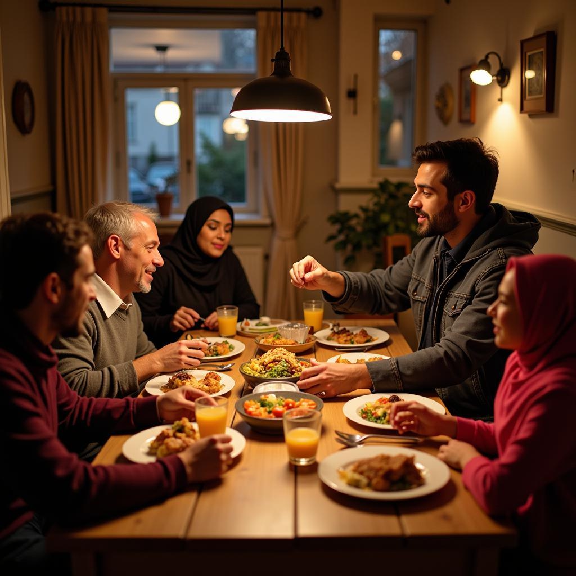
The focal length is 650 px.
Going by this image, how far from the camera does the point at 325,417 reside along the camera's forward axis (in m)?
1.84

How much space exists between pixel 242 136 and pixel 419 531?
4.56 m

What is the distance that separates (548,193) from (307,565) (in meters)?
2.39

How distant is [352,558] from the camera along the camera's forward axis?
1304 mm

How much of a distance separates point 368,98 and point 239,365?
3.28 metres

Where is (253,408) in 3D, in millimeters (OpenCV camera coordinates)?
(-91, 324, 1747)

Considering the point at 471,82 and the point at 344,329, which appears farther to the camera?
the point at 471,82

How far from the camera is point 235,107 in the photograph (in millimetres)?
2184

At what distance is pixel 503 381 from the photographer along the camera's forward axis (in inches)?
62.7

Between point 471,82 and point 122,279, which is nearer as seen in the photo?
point 122,279

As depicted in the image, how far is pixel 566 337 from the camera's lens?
140 cm

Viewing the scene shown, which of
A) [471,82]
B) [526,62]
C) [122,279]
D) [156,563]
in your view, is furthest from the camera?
[471,82]

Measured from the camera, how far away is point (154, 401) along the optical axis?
5.81ft

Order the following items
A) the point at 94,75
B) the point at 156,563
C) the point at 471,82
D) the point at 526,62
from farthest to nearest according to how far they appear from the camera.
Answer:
the point at 94,75 > the point at 471,82 > the point at 526,62 > the point at 156,563

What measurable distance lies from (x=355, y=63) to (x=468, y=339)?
3.44 m

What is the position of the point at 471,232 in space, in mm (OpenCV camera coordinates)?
(653, -198, 2316)

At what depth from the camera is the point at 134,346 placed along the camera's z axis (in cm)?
248

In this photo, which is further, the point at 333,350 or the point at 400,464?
the point at 333,350

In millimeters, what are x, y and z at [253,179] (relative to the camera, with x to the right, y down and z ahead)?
(-290, -913, 5453)

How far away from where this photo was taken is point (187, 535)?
125cm

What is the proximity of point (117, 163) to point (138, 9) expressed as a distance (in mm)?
1219

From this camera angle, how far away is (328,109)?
2199 mm

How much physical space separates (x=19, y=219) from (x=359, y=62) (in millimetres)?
3998
